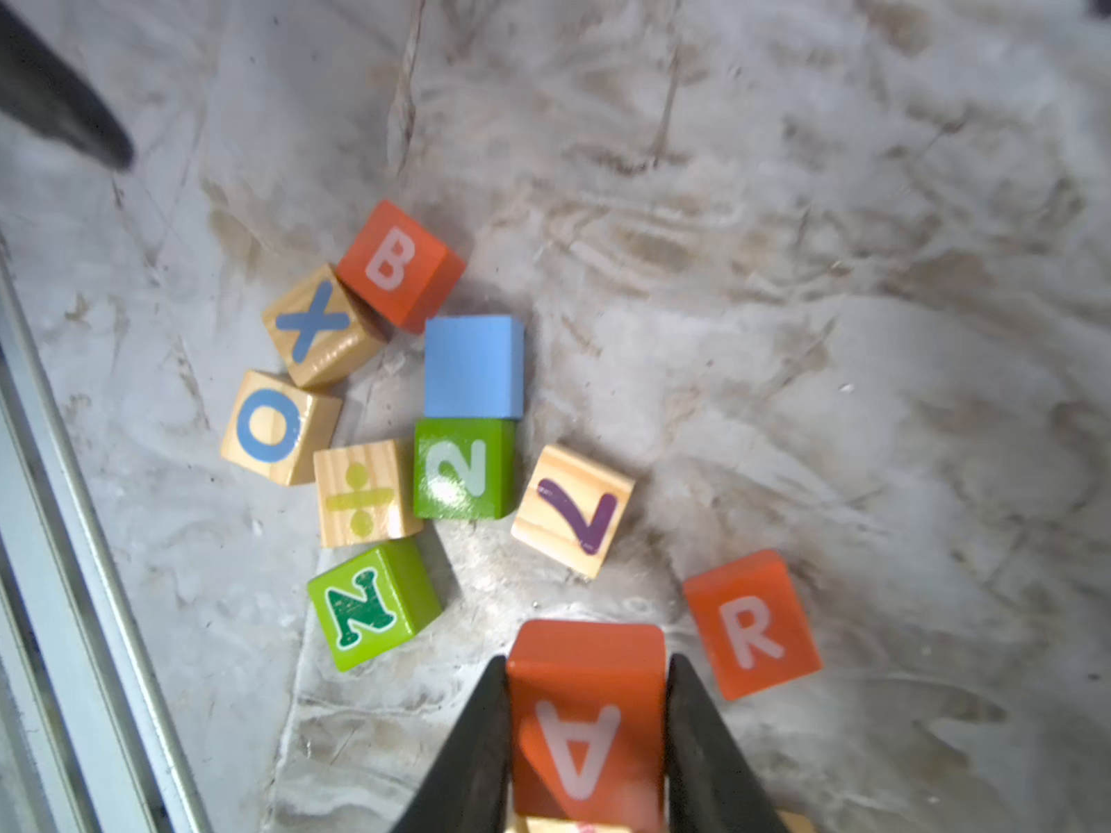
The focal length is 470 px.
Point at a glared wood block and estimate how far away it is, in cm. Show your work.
Pixel: (281, 421)
Endpoints: (264, 475), (294, 387)
Apparent size = √((294 − 264)² + (475 − 387)²) = 93 px
Physical size ≈ 3.0 cm
Distance from the camera = focal length × physical size ÷ apparent size = 470 × 3.0 ÷ 93 = 15.2 cm
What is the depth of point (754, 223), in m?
0.151
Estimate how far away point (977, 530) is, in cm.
13.9
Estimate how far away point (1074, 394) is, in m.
0.136
